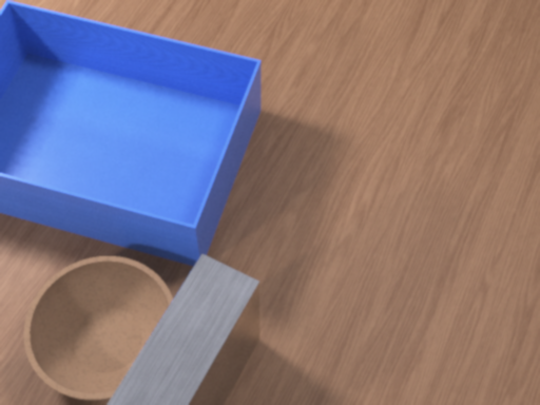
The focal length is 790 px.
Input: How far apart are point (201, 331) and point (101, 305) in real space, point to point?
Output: 16.6 centimeters.
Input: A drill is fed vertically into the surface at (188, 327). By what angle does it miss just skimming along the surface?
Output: 90 degrees.
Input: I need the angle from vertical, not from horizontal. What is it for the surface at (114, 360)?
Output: 90 degrees.
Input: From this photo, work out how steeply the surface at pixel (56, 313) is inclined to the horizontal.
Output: 46 degrees.
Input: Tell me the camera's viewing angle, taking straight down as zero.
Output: 30 degrees.
